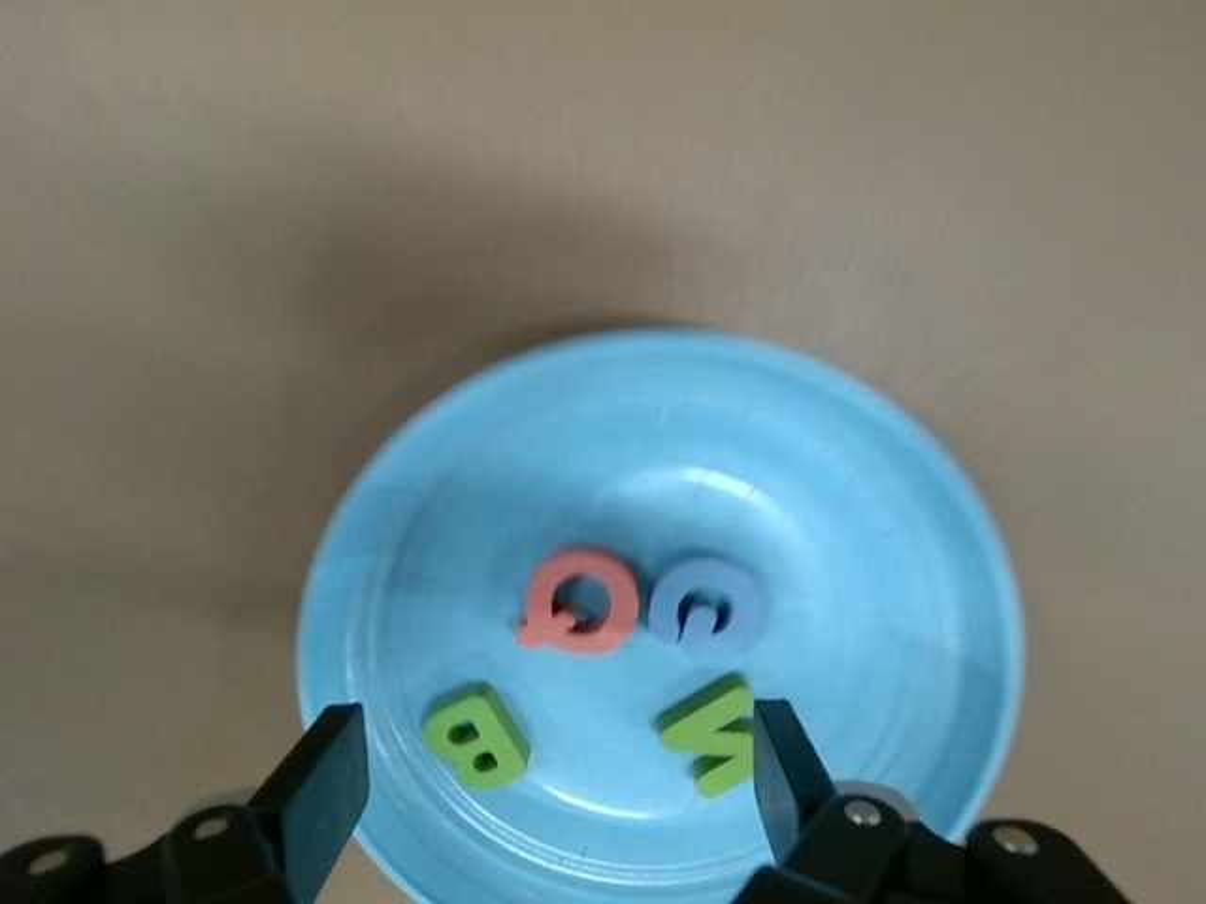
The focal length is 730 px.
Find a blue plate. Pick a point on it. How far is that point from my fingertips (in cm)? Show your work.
Where the fingertips would meet: at (559, 720), depth ≈ 16.4 cm
Blue plate: at (647, 443), depth ≈ 20.3 cm
Forward = object depth - fingertip depth = 20.3 - 16.4 = 3.9 cm
Right of the fingertips ≈ 2.2 cm
Down from the fingertips ≈ -6.3 cm
Total distance = √(forward² + right² + down²) = √(3.9² + 2.2² + (-6.3)²) = 7.7 cm
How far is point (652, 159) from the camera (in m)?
0.195
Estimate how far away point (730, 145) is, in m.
0.194
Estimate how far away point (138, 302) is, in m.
0.205
